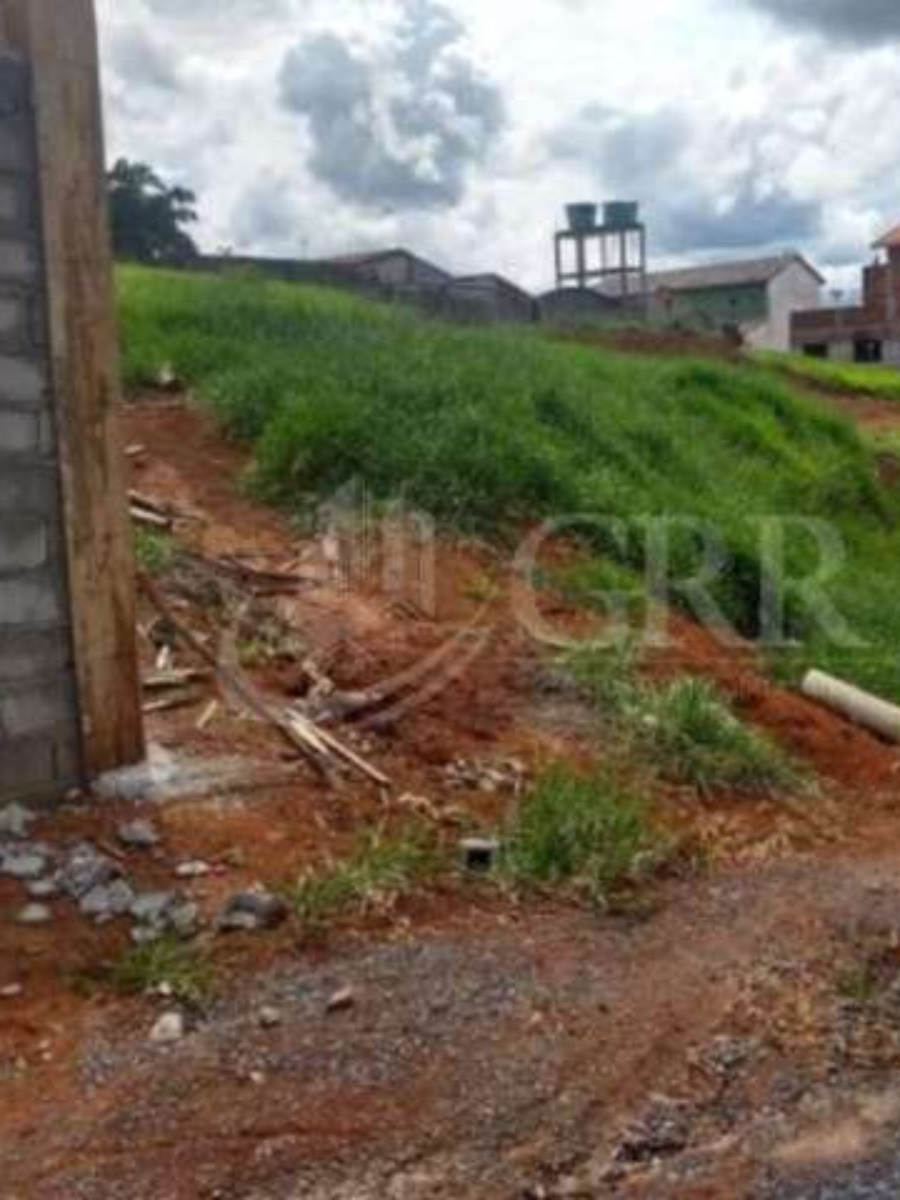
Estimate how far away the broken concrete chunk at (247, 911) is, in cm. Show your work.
Edges: (221, 911), (284, 911)
Actual size ≈ 20.2 cm
Size in the image = 284 - 221 = 63 px
Focal length ≈ 1350 px
Depth = focal length × actual size / size in the image = 1350 × 20.2 / 63 = 432.9 cm
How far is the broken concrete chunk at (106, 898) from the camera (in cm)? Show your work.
Edges: (78, 908), (134, 892)
Actual size ≈ 18.1 cm
Size in the image = √((134 - 78)² + (908 - 892)²) = 58 px
Depth = focal length × actual size / size in the image = 1350 × 18.1 / 58 = 421.3 cm
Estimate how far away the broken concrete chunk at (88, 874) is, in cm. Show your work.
Edges: (66, 893), (105, 854)
Actual size ≈ 17.9 cm
Size in the image = √((105 - 66)² + (893 - 854)²) = 55 px
Depth = focal length × actual size / size in the image = 1350 × 17.9 / 55 = 439.4 cm
